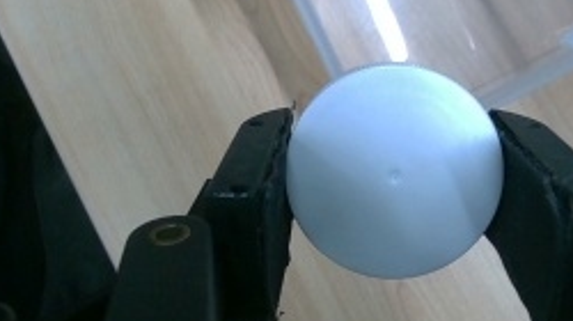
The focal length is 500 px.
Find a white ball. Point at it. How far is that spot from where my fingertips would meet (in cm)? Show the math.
Where the fingertips would meet: pixel (384, 145), depth ~ 11.2 cm
White ball: pixel (395, 168), depth ~ 8.6 cm
Ahead = object depth - fingertip depth = 8.6 - 11.2 = -2.6 cm
Right of the fingertips ~ 0.0 cm
Down from the fingertips ~ 0.2 cm
Total distance = sqrt(ahead**2 + right**2 + down**2) = sqrt((-2.6)**2 + 0.0**2 + 0.2**2) = 2.6 cm
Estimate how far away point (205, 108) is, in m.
0.277
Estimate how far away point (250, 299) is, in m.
0.075
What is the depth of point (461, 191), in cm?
8.7
